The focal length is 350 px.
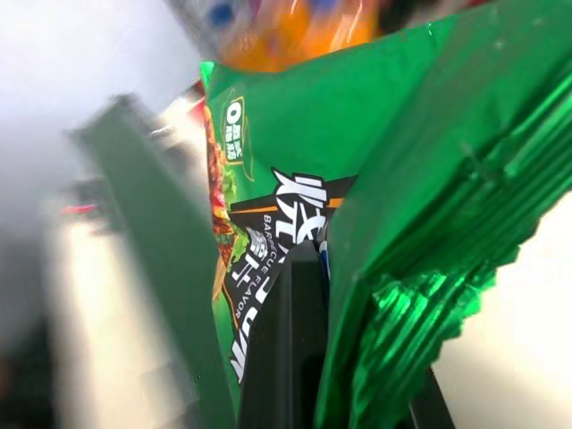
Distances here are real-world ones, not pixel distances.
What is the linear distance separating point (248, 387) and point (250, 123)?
0.089 m

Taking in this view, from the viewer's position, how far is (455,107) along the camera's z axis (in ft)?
0.202

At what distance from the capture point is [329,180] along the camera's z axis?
0.306 ft

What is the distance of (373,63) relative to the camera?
76mm

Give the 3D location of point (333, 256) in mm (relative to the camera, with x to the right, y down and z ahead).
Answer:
(10, 8, 75)

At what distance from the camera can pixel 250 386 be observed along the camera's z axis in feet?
0.207

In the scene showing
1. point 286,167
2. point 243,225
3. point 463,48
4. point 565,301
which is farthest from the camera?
point 565,301

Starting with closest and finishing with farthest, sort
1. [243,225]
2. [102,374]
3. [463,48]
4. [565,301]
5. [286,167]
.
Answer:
[463,48] < [286,167] < [243,225] < [565,301] < [102,374]

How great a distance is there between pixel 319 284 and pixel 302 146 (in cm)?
4.4

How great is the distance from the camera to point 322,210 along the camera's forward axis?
9.6 cm

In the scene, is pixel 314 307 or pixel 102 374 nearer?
pixel 314 307

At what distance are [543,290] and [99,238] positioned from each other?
0.506 metres

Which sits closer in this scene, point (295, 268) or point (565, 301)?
point (295, 268)

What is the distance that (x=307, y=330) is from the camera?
2.57 inches

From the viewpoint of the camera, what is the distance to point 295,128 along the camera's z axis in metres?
0.102

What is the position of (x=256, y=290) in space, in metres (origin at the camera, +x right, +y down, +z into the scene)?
(-0.011, 0.026, 0.127)

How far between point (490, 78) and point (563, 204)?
23.3 cm

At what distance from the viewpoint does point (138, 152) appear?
1.403ft

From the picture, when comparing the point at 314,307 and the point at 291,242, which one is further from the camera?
the point at 291,242

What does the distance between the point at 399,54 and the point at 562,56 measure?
0.100ft

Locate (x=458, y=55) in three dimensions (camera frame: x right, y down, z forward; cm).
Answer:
(3.4, -3.2, 6.9)

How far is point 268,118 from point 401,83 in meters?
0.050

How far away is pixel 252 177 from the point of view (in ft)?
0.418
